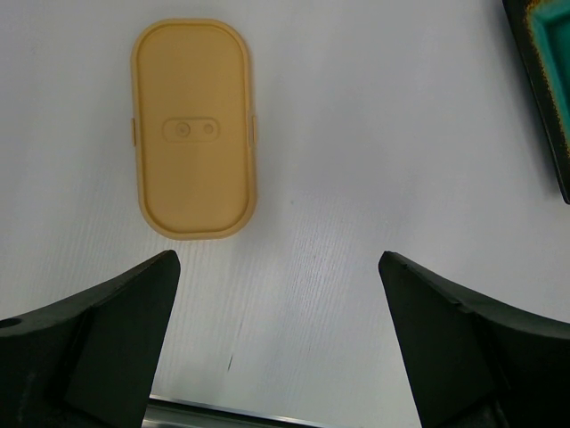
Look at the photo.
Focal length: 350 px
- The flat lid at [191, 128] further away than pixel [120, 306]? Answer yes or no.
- yes
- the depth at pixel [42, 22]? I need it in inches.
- 11.2 in
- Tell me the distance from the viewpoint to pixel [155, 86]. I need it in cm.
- 29.0 cm
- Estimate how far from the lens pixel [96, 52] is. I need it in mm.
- 290 mm
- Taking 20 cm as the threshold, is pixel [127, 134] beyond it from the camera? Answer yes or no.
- yes
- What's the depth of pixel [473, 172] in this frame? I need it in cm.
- 32.5 cm
